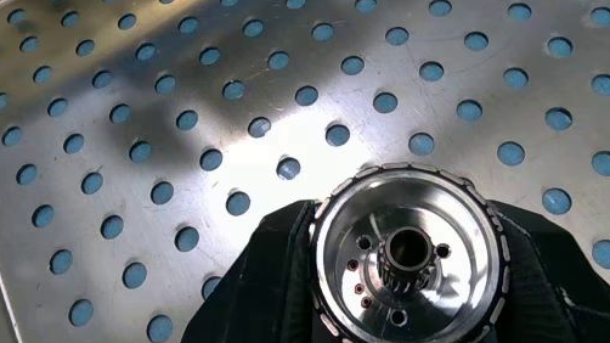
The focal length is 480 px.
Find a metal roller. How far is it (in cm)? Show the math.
Pixel: (406, 266)
Endpoints: (315, 265), (506, 265)
Span in pixels = 506 - 315 = 191 px
True span ~ 3.3 cm
Depth = focal length * true span / span in pixels = 480 * 3.3 / 191 = 8.3 cm
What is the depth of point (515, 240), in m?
0.08
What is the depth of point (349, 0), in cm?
13.6
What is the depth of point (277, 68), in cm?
13.1
